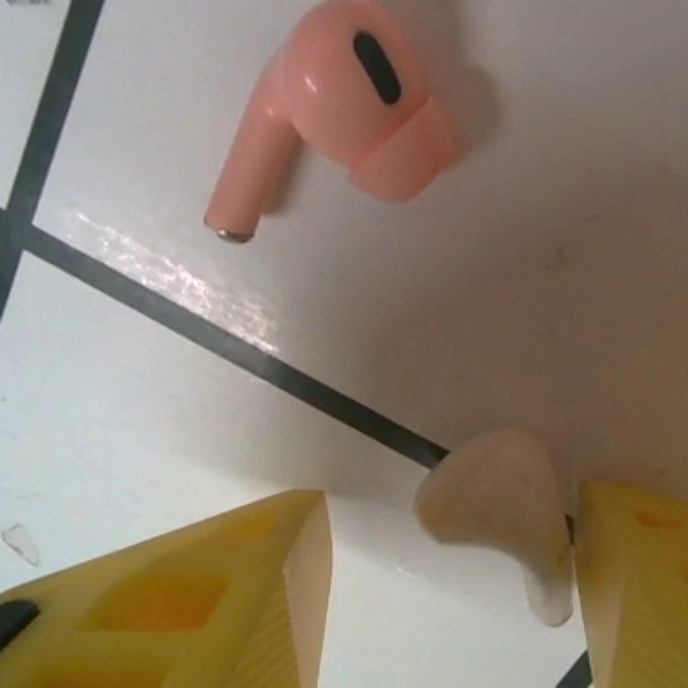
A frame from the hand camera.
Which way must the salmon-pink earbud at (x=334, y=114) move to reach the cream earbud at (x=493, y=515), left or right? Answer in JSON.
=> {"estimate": "right"}
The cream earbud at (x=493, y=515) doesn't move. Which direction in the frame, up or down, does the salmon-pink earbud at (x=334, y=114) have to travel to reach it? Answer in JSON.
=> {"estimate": "down"}
